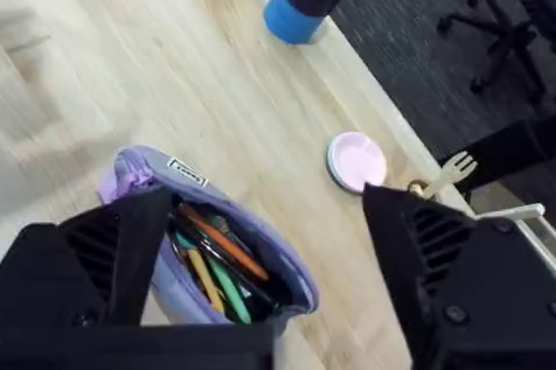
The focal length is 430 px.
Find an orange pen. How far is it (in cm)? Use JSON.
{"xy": [217, 237], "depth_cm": 39.4}
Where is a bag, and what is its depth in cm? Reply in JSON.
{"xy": [147, 170], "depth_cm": 33.5}
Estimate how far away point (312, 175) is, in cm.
51.0
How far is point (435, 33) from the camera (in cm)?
218.3
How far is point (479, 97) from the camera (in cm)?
213.5
